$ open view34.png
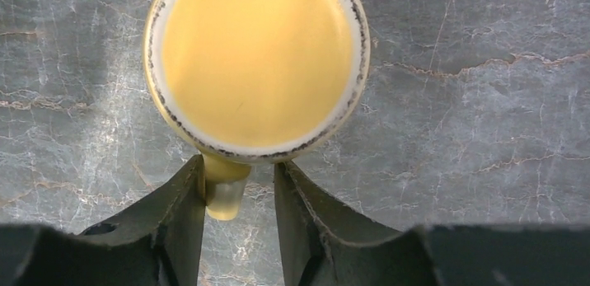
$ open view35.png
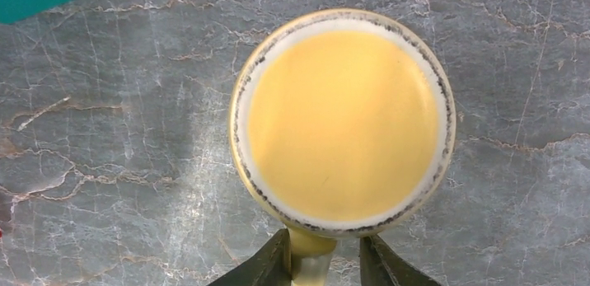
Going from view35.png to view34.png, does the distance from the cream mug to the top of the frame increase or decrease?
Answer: decrease
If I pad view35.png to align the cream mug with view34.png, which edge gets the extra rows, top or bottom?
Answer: bottom
